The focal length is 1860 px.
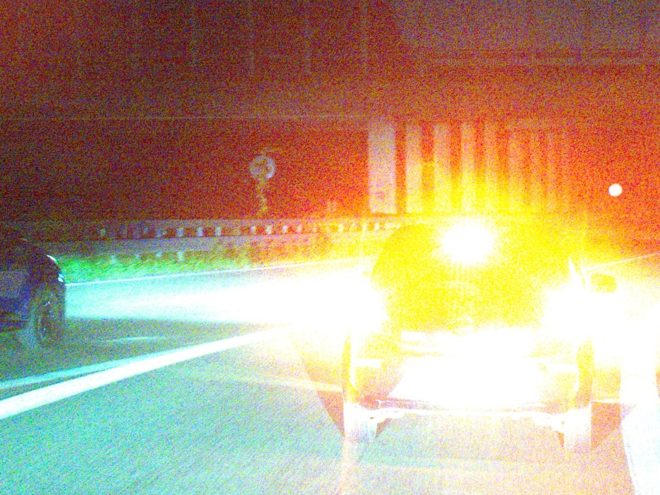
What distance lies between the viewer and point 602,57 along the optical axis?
65917 millimetres

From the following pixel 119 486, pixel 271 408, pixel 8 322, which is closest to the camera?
pixel 119 486

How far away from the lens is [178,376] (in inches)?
681

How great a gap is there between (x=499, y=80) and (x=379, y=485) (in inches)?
2191

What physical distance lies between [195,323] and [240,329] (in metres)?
1.17

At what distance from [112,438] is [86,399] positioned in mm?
2566

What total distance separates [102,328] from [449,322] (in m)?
13.1

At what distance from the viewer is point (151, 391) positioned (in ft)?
52.6

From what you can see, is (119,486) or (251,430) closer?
(119,486)

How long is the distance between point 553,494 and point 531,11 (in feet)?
185

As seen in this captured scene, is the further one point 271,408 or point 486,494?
point 271,408

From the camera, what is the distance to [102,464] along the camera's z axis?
1142 centimetres

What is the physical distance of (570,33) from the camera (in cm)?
6619

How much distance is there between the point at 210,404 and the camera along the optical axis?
597 inches

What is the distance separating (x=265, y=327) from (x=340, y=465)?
13555 mm

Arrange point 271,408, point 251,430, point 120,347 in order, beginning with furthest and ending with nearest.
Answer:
point 120,347, point 271,408, point 251,430

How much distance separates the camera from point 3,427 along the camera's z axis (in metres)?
13.2

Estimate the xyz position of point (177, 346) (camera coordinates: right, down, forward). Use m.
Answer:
(-1.71, 1.10, 20.97)

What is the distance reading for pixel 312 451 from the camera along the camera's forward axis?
1226 cm

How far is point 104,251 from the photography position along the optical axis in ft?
123

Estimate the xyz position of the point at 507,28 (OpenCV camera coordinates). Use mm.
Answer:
(6316, -7732, 65961)

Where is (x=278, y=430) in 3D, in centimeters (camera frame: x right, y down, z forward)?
(-37, 132, 1355)

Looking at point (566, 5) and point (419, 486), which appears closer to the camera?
point (419, 486)
